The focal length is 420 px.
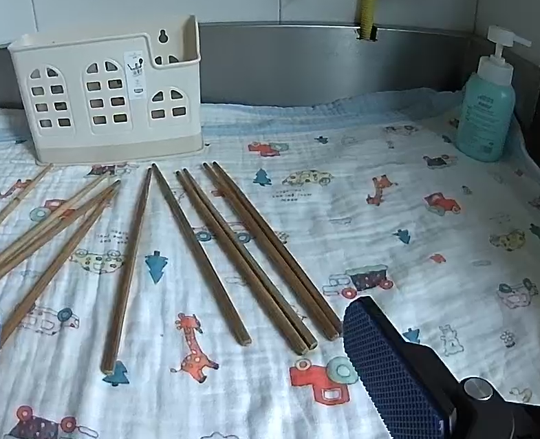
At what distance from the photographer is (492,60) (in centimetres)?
43.9

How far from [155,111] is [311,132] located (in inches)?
7.79

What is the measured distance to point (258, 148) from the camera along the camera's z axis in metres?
0.474

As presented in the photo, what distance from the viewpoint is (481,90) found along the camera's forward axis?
44.9cm

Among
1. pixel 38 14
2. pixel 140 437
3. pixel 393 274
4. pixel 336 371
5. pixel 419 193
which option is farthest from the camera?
pixel 38 14

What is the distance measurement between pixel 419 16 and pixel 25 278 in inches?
23.73

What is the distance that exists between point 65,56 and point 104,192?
14.0cm

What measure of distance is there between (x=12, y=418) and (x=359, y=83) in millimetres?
564

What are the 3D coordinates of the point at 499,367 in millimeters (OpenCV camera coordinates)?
(169, 105, 259)

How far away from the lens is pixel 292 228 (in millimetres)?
366

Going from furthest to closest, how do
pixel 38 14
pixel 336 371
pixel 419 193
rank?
pixel 38 14 > pixel 419 193 > pixel 336 371

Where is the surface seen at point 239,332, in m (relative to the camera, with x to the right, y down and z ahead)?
(-0.018, 0.075, 0.274)

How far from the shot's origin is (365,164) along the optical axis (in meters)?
0.455

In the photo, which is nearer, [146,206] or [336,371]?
[336,371]

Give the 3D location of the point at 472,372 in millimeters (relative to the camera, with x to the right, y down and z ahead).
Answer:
(145, 105, 257)

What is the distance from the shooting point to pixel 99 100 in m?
0.388

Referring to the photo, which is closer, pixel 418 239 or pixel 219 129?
pixel 418 239

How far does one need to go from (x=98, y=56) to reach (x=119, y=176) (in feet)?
0.410

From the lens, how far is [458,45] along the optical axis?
0.572m

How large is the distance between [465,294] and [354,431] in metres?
0.149

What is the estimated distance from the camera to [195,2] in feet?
1.613

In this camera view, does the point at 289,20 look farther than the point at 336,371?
Yes

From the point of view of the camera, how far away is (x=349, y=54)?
54.8cm
